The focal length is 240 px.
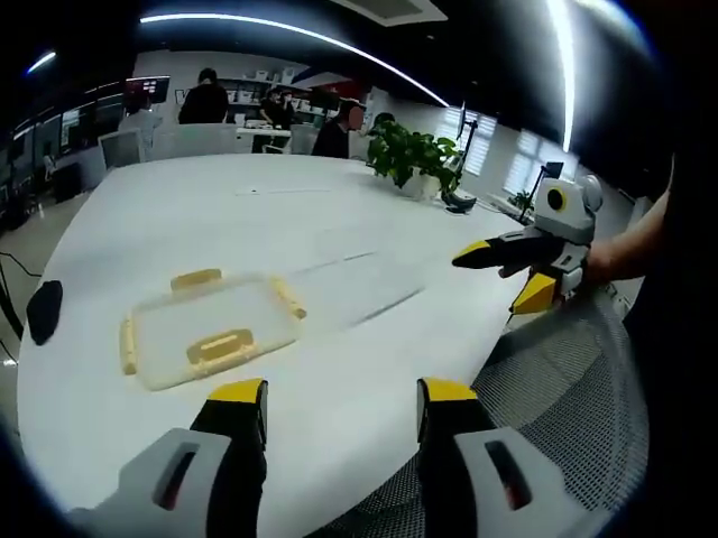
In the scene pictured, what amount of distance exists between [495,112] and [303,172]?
225.15 inches

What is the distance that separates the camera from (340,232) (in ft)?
1.47

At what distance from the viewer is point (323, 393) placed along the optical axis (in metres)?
0.18

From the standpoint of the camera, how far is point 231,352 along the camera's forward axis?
172 mm

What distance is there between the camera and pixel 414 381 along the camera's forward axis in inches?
8.48

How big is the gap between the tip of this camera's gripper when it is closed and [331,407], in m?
0.08

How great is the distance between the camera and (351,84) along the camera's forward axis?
188.49 inches

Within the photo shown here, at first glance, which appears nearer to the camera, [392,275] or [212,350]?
[212,350]

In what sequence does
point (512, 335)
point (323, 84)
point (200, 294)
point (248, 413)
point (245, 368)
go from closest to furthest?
point (248, 413), point (245, 368), point (200, 294), point (512, 335), point (323, 84)

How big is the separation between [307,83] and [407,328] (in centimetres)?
633.3

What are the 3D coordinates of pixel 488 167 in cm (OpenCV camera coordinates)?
(313.6, -238.4, 446.8)

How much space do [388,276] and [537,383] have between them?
0.27 meters

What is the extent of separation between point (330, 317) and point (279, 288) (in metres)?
0.07

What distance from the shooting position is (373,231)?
0.50 meters

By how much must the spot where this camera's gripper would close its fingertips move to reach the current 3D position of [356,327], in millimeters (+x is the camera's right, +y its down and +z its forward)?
(6, 13, 136)

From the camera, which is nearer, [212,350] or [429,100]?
[212,350]

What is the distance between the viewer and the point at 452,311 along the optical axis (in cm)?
33.2

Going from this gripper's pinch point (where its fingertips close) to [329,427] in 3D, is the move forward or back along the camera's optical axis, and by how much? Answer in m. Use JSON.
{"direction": "forward", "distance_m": 0.034}

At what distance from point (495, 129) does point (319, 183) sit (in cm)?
564.4

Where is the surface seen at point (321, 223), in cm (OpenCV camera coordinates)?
(-6.3, -9.4, 46.4)

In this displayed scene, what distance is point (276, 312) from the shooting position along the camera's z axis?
0.811 feet

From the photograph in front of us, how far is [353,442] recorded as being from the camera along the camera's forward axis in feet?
0.50

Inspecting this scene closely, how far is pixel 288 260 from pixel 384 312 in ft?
0.50

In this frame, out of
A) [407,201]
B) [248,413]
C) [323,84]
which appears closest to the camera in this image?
[248,413]

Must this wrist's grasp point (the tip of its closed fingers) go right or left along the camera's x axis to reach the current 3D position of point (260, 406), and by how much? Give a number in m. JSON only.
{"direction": "left", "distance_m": 0.033}

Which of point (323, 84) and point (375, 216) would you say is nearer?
point (375, 216)

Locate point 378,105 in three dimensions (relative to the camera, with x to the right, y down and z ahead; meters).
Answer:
(0.718, -4.597, 5.451)
